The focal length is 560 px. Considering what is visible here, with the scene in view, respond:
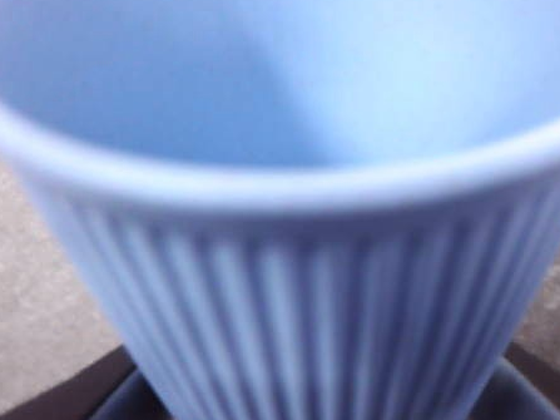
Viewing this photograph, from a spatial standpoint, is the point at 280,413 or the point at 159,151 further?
the point at 159,151

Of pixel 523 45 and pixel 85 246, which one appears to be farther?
pixel 523 45

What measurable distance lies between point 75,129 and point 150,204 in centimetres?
4.4

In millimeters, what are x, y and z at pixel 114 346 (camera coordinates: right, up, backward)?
(-34, -28, -119)

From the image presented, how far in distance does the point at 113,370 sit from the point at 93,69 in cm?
5.9

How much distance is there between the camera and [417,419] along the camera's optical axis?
7.6cm

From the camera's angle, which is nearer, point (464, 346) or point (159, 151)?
point (464, 346)

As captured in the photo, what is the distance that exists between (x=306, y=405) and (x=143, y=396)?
0.06 meters

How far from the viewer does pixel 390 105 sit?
10.4 cm

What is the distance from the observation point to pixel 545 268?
65mm

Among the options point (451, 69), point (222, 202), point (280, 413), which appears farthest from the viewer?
point (451, 69)

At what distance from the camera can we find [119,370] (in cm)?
11.3

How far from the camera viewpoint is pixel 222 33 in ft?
0.33

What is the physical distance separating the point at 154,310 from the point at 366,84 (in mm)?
63

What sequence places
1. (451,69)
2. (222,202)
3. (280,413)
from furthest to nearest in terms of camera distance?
1. (451,69)
2. (280,413)
3. (222,202)

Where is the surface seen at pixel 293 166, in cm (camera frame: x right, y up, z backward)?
(0.3, 0.9, -11.7)

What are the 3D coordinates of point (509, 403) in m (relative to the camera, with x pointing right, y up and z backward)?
(0.046, -0.039, -0.111)

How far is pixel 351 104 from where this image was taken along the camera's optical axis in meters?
0.11

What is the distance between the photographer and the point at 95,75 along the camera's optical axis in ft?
0.29

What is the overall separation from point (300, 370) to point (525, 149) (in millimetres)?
33

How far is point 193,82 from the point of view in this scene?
0.336ft

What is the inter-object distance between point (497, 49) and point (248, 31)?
1.71 inches

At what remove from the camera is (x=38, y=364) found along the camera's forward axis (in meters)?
0.18
